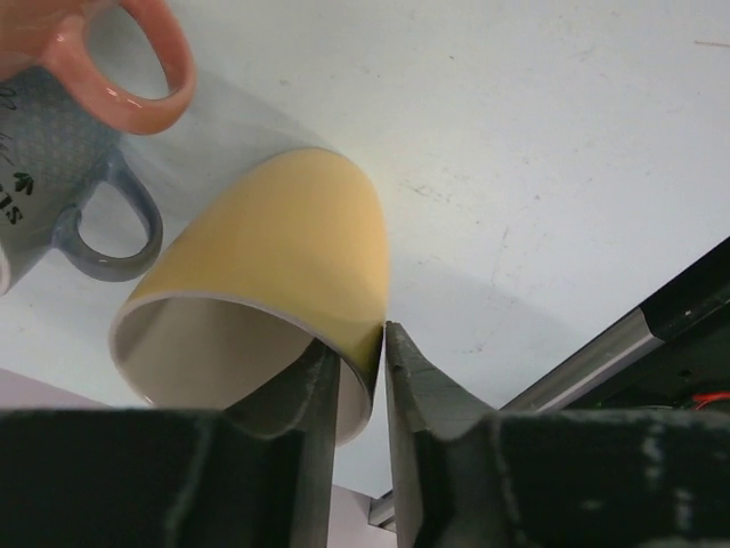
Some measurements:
The picture puts the grey mug seen at (x=69, y=170) at a depth of 156 millimetres.
In this photo, of the yellow mug seen at (x=275, y=246) and the pink handle seen at (x=148, y=69), the one closer to the camera is the yellow mug.
The camera is separated from pixel (x=243, y=384) by 169 millimetres.
The grey mug seen at (x=69, y=170) and the pink handle seen at (x=148, y=69) are 55 millimetres apart.
